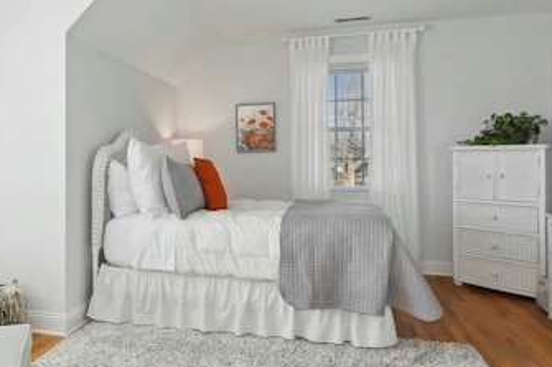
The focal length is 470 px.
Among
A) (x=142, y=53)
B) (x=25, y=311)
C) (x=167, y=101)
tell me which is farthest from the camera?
(x=167, y=101)

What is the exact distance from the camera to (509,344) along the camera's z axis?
10.6 ft

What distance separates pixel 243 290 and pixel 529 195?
101 inches

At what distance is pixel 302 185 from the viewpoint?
16.5ft

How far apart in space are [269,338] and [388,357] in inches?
26.3

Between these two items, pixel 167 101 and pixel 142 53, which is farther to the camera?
pixel 167 101

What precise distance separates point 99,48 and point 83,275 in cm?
168

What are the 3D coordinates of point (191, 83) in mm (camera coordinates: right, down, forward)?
(-974, -1148, 5216)

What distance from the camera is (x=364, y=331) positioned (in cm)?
298

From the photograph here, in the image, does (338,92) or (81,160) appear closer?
(81,160)

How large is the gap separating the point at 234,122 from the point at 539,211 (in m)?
2.81

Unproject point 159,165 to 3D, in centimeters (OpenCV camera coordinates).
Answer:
(-85, -13, 327)

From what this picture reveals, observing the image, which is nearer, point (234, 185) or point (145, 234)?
point (145, 234)

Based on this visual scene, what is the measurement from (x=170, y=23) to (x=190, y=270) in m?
2.18

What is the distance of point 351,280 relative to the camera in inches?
114

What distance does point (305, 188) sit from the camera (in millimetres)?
5028

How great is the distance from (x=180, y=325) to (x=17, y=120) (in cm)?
174

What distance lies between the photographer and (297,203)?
3.88 metres

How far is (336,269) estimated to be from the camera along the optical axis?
9.59 ft

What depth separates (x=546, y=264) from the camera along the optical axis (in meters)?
4.16

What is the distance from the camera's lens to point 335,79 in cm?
519

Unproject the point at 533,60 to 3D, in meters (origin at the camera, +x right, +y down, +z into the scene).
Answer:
(2.32, -1.18, 4.98)

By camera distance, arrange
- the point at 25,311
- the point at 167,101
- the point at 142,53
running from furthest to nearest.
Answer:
1. the point at 167,101
2. the point at 142,53
3. the point at 25,311
